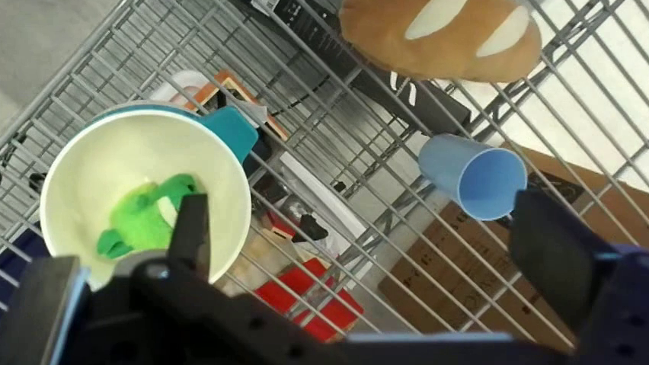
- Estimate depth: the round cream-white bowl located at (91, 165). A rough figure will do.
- 13 inches
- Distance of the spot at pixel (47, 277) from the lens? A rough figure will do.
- 4 inches
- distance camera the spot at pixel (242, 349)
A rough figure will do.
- 3 inches
